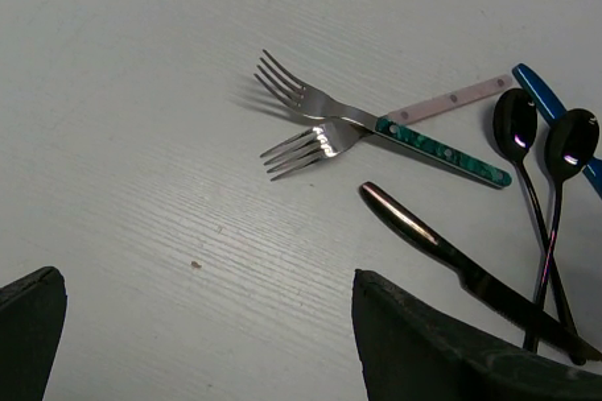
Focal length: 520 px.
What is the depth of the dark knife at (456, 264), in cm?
37.6
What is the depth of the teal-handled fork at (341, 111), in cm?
39.4
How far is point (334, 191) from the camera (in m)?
0.375
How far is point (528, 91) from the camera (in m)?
0.412
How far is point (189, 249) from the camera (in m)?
0.353
